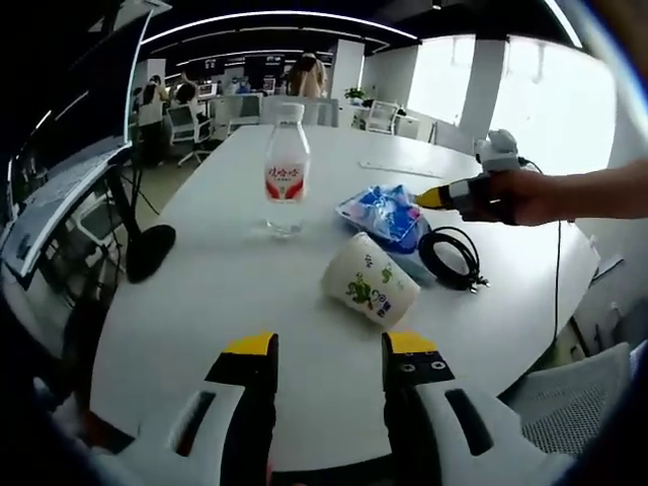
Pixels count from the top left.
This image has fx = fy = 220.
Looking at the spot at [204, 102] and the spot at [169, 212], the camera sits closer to the spot at [169, 212].
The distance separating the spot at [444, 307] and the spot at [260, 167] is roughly 47.4cm.
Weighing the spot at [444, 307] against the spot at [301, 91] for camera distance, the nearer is the spot at [444, 307].
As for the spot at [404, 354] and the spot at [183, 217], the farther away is the spot at [183, 217].
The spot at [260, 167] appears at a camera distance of 47.7cm.
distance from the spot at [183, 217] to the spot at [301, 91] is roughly 257.6cm
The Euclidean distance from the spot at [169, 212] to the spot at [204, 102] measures 293.9cm.
